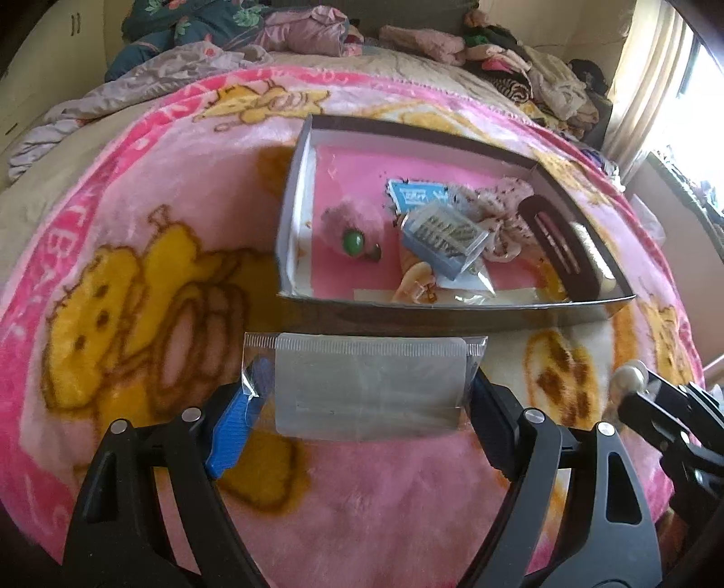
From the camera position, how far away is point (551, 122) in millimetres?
1123

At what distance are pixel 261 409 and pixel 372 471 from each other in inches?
2.57

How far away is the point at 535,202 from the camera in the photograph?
20.0 cm

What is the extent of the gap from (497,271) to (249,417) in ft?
0.619

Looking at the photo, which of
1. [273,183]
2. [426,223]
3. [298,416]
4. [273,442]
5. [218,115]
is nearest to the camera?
[298,416]

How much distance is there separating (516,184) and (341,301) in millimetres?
204

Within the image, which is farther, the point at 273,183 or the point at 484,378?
the point at 273,183

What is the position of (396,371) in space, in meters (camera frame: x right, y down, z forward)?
(0.012, 0.028, 0.092)

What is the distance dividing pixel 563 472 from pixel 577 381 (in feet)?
0.230

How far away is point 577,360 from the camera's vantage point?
166mm

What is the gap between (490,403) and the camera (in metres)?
0.079

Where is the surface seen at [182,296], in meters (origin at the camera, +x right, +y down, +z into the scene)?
(-0.110, 0.005, 0.145)

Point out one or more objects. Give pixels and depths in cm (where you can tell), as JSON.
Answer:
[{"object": "green bead", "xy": [353, 244], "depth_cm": 15.8}, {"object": "floral scrunchie", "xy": [502, 213], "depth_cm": 20.3}, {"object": "shallow grey box", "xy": [453, 312], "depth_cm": 12.9}, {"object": "clear plastic packet", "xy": [371, 385]}]

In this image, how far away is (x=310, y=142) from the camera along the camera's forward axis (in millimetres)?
259

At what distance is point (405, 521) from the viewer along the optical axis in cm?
10.0

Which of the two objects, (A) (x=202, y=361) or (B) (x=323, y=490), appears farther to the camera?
(A) (x=202, y=361)

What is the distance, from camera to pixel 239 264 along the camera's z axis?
0.552 ft

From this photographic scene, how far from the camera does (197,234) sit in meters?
0.173
